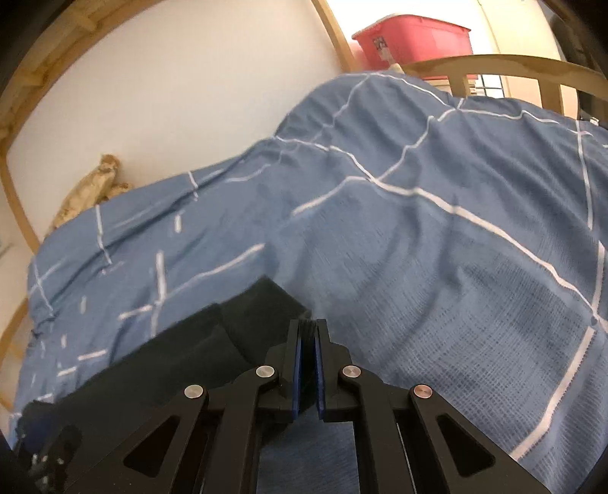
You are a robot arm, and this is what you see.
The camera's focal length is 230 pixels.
Question: Estimate the true distance between point (159, 302) and point (487, 245).
Answer: Around 13.8 inches

Question: Give me the range from the camera to point (356, 316).
Answer: Around 5.9 inches

Question: If I drew a straight line from point (356, 316) to point (358, 304), how long would it be?
Answer: Around 0.4 inches

Question: the camera and point (159, 302) less than 4.4 inches apart?
Answer: No

Question: What depth does the camera see point (358, 304) at?
Answer: Around 6.1 inches

Question: What is the direct line distance between point (191, 146) and point (413, 273)?
Answer: Around 37.7 inches

Question: point (487, 245) vs point (191, 146), which is further away
Answer: Point (191, 146)

Question: How far from the camera would you say point (485, 273) is?
Answer: Around 4.8 inches

